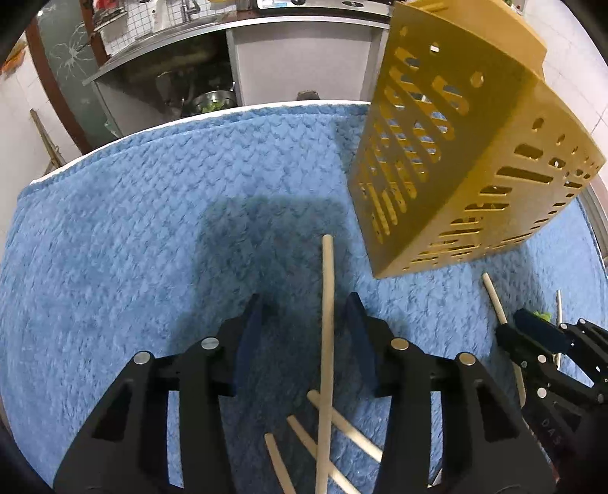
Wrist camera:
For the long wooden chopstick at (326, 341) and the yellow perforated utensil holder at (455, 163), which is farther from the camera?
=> the long wooden chopstick
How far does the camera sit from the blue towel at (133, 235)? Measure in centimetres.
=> 13.9 cm
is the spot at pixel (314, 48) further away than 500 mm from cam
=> yes
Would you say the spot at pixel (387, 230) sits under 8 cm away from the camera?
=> no
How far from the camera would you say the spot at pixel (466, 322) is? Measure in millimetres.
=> 122 mm
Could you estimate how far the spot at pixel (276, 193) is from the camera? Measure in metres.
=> 0.158 m
